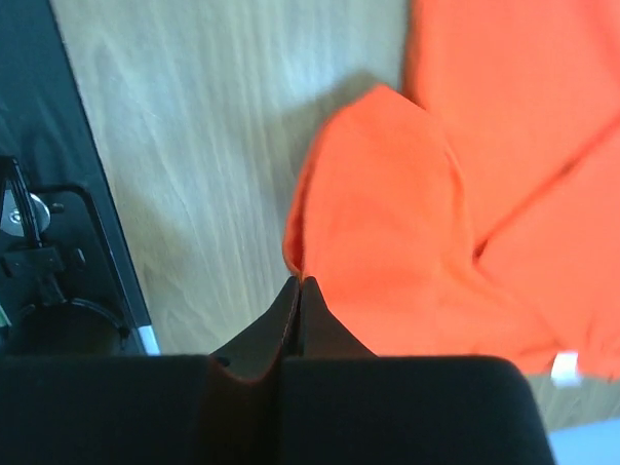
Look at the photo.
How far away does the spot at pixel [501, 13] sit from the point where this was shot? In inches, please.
8.8in.
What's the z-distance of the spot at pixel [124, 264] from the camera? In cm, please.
Its depth is about 26.5cm.
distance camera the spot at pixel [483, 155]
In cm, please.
The depth is 26.6cm.
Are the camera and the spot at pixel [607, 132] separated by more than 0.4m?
no
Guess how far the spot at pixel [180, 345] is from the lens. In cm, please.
30.5cm or so.
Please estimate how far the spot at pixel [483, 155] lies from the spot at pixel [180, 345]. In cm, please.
Just about 25.5cm.
